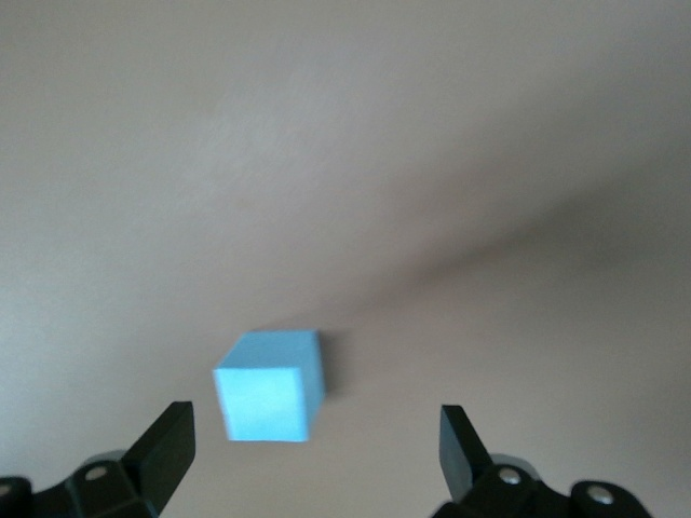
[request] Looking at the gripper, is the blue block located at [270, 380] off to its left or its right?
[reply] The blue block located at [270, 380]? left.
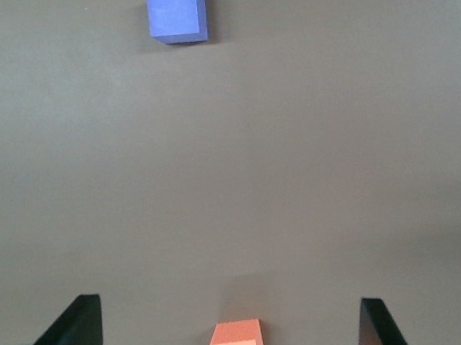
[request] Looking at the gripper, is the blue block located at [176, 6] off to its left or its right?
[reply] The blue block located at [176, 6]? left.
